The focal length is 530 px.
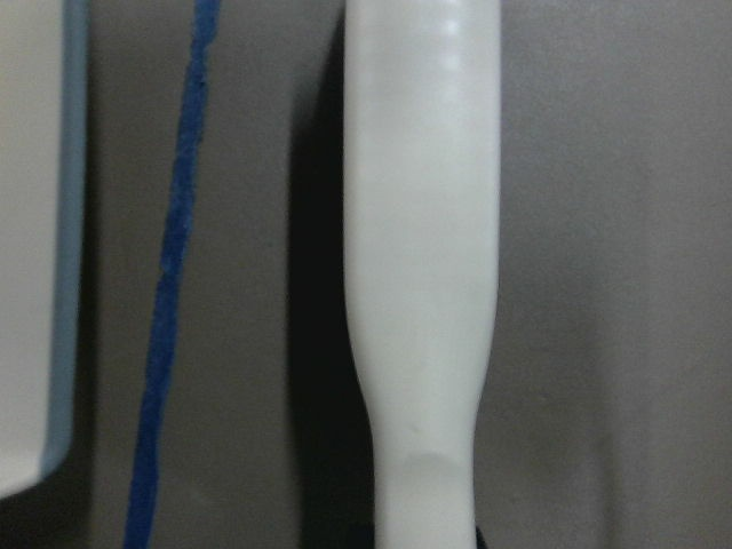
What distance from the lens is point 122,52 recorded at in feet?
0.654

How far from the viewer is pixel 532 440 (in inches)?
7.45

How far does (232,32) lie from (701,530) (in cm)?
24.9

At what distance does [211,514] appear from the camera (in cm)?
18.9

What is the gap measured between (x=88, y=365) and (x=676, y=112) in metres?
0.235

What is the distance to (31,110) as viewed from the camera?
0.643 feet

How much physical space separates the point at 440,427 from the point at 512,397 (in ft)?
0.274

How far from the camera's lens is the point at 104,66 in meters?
0.199

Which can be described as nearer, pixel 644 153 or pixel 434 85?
pixel 434 85

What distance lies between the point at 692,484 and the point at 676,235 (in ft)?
0.293

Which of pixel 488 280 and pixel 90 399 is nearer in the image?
pixel 488 280

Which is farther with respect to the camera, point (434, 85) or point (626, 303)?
point (626, 303)

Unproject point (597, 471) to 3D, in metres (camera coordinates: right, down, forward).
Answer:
(0.082, 0.071, 0.188)

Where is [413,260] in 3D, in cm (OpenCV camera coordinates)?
(1.0, -0.3, 11.7)

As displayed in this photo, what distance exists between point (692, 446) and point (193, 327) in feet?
0.605

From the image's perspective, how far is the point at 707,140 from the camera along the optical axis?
0.637 ft

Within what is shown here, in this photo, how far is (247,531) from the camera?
7.43 inches

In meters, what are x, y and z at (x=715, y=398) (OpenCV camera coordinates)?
(0.125, 0.045, 0.189)

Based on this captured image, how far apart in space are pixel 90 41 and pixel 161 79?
3.1 cm

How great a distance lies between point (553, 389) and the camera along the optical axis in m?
0.190

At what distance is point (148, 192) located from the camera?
0.196m
